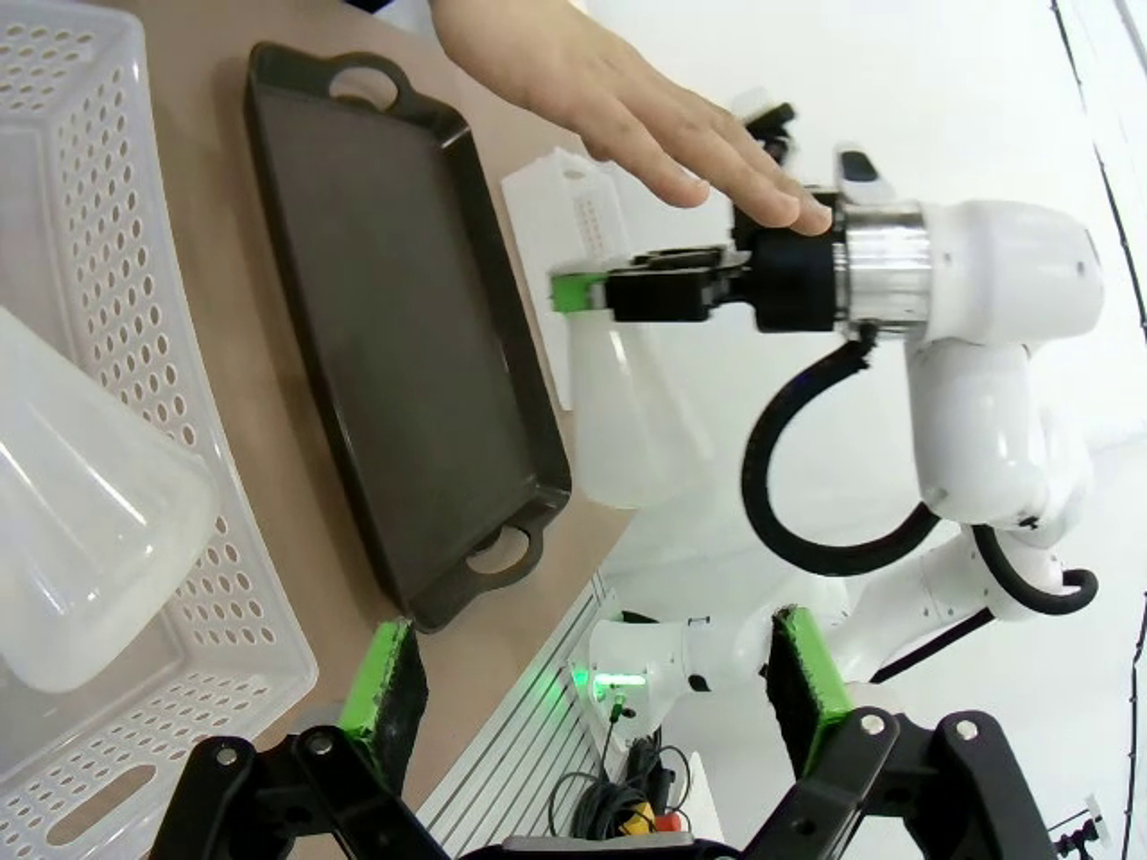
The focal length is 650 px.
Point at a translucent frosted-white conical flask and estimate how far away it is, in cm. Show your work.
Pixel: (638, 443)
Endpoints: (574, 411), (685, 405)
Span in the image = sqrt((685 - 574)**2 + (411 - 405)**2) = 111 px
Real span ~ 7.7 cm
Depth = focal length * real span / span in the image = 650 * 7.7 / 111 = 45.1 cm
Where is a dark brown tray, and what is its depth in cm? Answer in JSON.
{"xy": [413, 330], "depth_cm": 46.9}
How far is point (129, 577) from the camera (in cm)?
15.3
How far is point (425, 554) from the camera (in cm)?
43.3
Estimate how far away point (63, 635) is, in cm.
13.4
